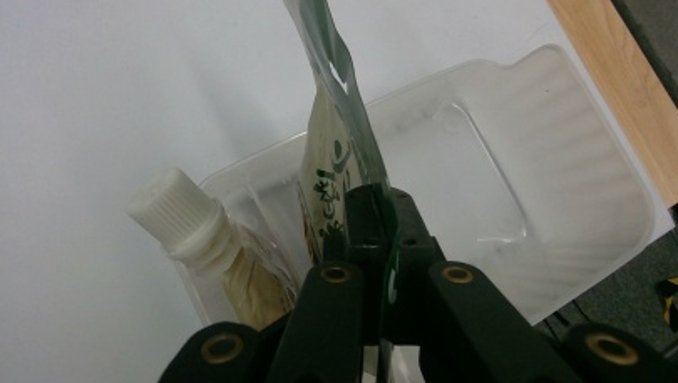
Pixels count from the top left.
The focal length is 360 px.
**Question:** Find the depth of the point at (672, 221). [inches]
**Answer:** Around 12.0 inches.

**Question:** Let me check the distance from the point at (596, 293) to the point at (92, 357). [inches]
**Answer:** Roughly 45.3 inches in a straight line.

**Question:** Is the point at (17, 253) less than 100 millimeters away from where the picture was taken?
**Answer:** Nope.

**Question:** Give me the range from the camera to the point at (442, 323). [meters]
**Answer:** Depth: 0.066 meters.

